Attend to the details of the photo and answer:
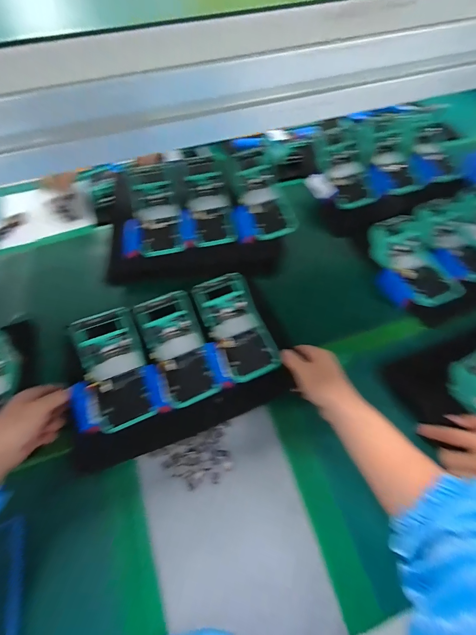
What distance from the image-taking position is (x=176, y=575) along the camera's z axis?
13.10 inches

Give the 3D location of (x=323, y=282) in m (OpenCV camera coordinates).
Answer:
(0.164, -0.067, 0.562)

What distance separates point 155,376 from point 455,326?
497mm

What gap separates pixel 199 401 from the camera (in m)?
0.42

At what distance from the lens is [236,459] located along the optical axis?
403mm

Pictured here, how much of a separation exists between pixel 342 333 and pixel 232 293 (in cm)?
20.2

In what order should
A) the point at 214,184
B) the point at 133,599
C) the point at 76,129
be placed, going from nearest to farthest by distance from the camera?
the point at 76,129 → the point at 133,599 → the point at 214,184

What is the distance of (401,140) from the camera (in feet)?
2.13

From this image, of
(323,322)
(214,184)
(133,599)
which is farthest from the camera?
(214,184)

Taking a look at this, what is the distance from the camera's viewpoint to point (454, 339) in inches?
18.72

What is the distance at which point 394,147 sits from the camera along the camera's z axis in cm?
65.5

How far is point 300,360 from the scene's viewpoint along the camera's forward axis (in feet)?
1.34

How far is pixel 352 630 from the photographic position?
11.93 inches

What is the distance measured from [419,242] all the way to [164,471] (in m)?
0.58

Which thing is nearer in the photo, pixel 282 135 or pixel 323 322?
pixel 323 322

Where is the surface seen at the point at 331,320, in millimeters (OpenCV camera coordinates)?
(166, 5, 517)

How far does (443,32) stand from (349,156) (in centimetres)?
48.9

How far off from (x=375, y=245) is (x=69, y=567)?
666mm

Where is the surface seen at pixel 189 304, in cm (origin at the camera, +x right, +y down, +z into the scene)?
(-7.8, -2.2, 47.5)

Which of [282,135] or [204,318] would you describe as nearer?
[204,318]

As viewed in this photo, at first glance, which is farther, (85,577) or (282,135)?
(282,135)

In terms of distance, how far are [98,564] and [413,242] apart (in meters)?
0.69

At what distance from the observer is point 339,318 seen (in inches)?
20.35
